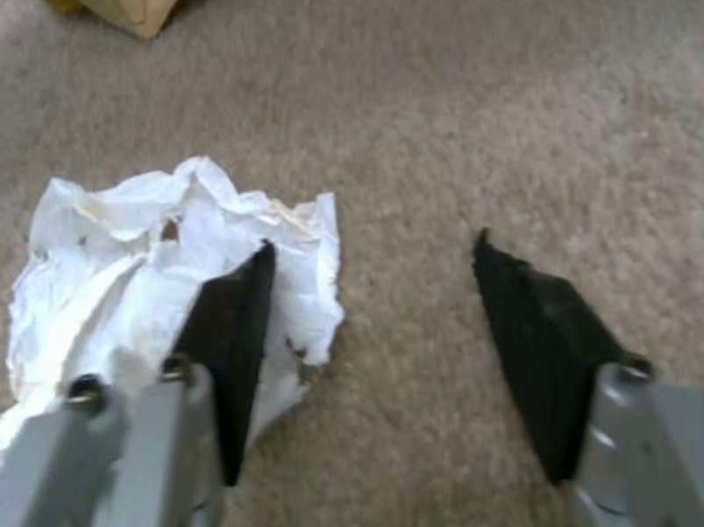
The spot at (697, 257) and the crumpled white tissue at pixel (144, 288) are 16.5 centimetres apart.
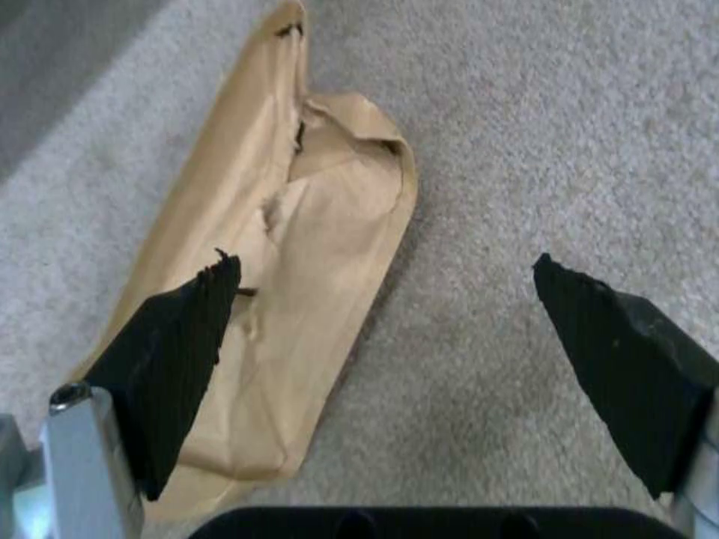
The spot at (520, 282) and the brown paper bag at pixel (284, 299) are 10.6 centimetres apart.
